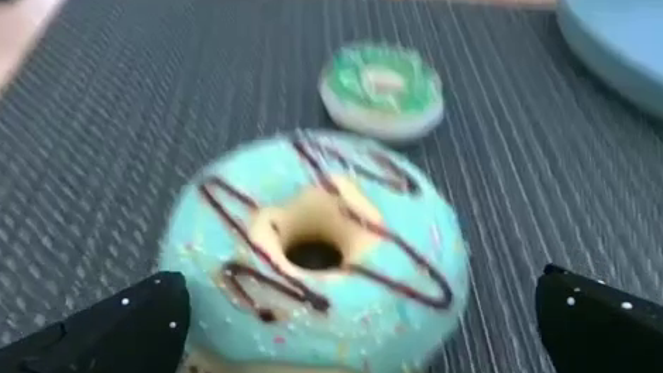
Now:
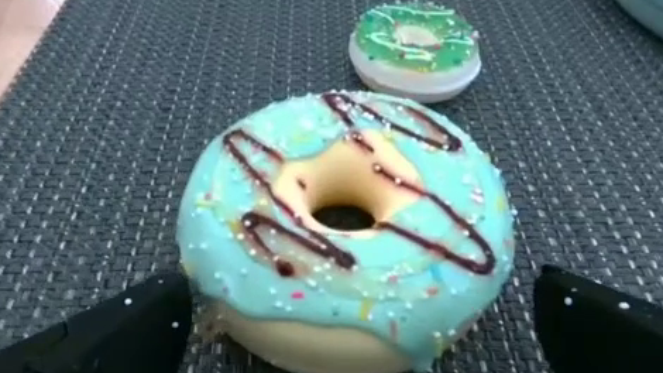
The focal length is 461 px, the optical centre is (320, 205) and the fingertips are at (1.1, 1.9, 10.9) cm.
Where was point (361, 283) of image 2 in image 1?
[337, 325]
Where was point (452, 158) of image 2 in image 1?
[412, 202]
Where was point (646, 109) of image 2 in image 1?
[592, 157]
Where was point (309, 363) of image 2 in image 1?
out of view
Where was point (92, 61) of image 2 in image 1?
[70, 85]
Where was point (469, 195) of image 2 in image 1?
[428, 236]
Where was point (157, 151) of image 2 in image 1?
[132, 181]
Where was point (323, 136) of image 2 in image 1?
[294, 181]
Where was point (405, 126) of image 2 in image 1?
[369, 170]
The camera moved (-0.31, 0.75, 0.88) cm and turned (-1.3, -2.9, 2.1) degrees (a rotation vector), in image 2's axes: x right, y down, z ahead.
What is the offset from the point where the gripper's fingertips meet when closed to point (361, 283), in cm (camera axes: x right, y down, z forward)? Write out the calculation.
In image 1: (337, 325)
Lens distortion: small
Corrected for the turn = (337, 325) rotated by (1.3, 2.9, -2.1) degrees = (364, 313)
Disparity in y = 313 - 283 = 30 px
Pixels from centre = 313 - 205 = 108 px
Depth = (focal length * move down - pixels from centre * move ahead) / disparity = (461 * 0.75 - 108 * 0.88) / 30 = (345.75 - 95.04) / 30 = 250.71 / 30 = 8.4 cm
Right of the camera = (x - centre x) * depth / focal length = (361 - 320) * 8.4 / 461 = 0.7 cm
Down from the camera = (y - centre y) * depth / focal length = (283 - 205) * 8.4 / 461 = 1.4 cm
Offset = (right, down, depth) - fingertips = (0.7, 1.4, 8.4) - (1.1, 1.9, 10.9) = (-0.4, -0.5, -2.5) cm
If I closed now, would that point be between the fingertips? maybe
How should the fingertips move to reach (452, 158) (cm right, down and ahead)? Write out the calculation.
In image 1: (412, 202)
Lens distortion: small
Corrected for the turn = (412, 202) rotated by (1.3, 2.9, -2.1) degrees = (436, 188)
Disparity in y = 188 - 158 = 30 px
Pixels from centre = 188 - 205 = -17 px
Depth = (focal length * move down - pixels from centre * move ahead) / disparity = (461 * 0.75 - (-17) * 0.88) / 30 = (345.75 - (-14.96)) / 30 = 360.71 / 30 = 12.0 cm
Right of the camera = (x - centre x) * depth / focal length = (452 - 320) * 12.0 / 461 = 3.4 cm
Down from the camera = (y - centre y) * depth / focal length = (158 - 205) * 12.0 / 461 = -1.2 cm
Offset = (right, down, depth) - fingertips = (3.4, -1.2, 12.0) - (1.1, 1.9, 10.9) = (2.3, -3.1, 1.1) cm
If I closed now, would that point be between the fingertips? no
